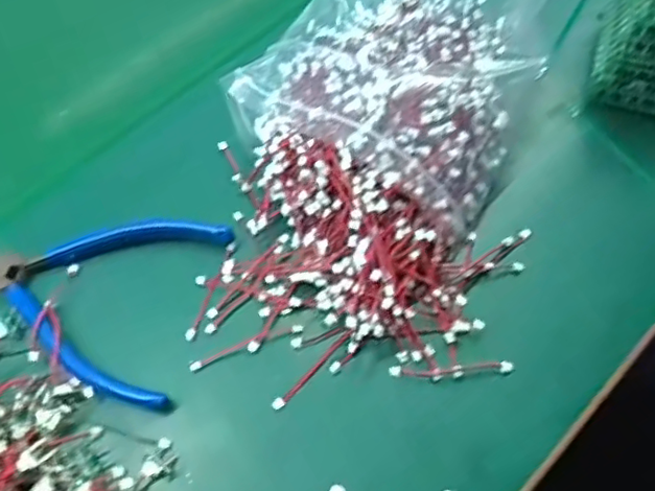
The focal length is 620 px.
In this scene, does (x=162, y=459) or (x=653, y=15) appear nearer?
(x=162, y=459)

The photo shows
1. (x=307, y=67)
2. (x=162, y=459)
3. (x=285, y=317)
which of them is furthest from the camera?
(x=307, y=67)

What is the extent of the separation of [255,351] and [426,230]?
104mm

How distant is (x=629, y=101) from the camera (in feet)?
1.195

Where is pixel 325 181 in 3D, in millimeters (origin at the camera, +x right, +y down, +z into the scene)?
(-1, -33, 314)

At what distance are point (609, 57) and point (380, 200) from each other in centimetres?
16.8

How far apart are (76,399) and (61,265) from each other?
7.8 cm

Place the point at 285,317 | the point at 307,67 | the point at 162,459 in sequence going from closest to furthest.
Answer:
the point at 162,459 < the point at 285,317 < the point at 307,67

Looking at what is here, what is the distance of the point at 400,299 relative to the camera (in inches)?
11.51

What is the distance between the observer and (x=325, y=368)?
30.0 centimetres

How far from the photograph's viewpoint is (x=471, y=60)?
33.9 centimetres

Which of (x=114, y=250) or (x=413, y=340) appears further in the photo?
(x=114, y=250)

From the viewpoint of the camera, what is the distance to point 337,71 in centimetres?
33.6

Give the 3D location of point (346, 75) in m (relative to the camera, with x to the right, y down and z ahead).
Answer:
(0.010, -0.091, 0.332)

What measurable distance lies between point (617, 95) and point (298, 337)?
0.236 meters

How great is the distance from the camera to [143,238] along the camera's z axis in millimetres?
342

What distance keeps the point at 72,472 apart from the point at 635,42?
356 mm

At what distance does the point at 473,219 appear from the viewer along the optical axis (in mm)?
330

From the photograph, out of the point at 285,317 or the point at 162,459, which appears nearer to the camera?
the point at 162,459

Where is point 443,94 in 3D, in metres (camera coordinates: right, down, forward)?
(0.060, -0.078, 0.319)

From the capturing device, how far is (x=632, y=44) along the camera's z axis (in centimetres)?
33.7

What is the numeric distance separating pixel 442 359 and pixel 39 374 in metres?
0.197

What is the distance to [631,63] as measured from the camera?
1.136 ft
